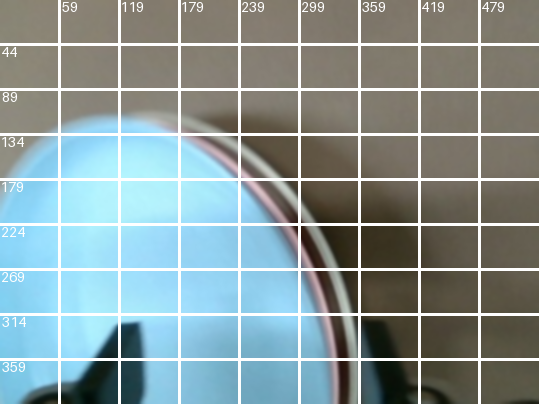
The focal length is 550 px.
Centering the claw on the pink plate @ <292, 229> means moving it 0.01 meters right and 0.02 meters up.
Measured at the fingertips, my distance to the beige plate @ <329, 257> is 0.06 meters.
